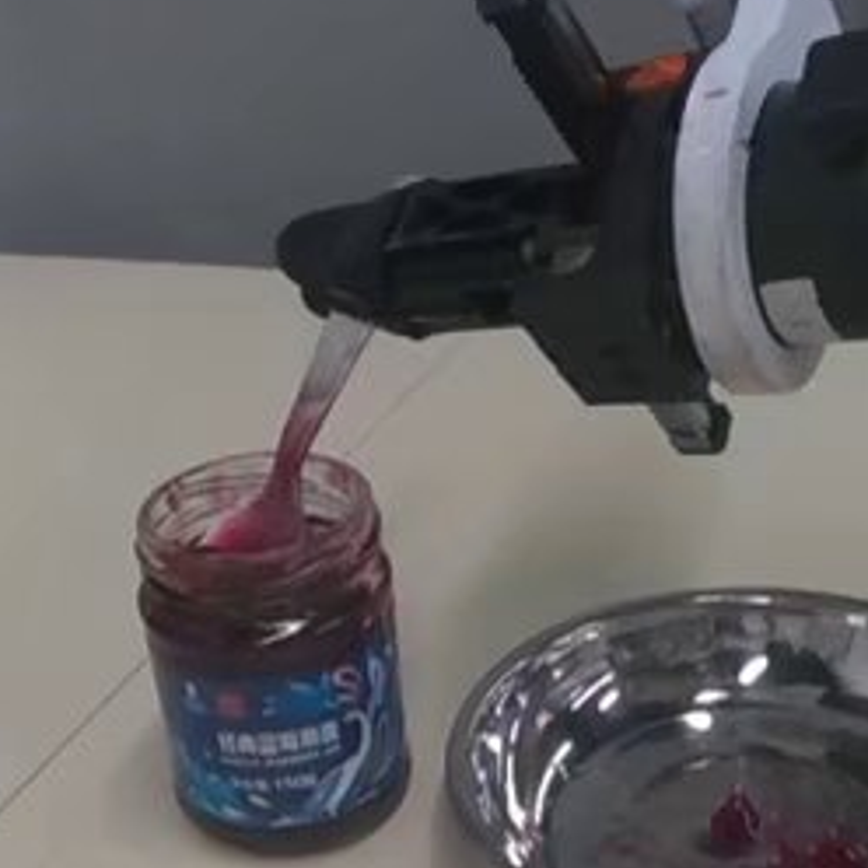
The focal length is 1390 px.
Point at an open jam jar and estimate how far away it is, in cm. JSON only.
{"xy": [267, 656], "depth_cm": 28.5}
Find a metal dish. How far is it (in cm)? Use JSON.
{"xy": [736, 827], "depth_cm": 29.8}
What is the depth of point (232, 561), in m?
0.280
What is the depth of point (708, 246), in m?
0.245
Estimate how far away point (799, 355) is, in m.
0.261
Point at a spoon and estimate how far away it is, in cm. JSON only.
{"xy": [288, 435], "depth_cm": 30.4}
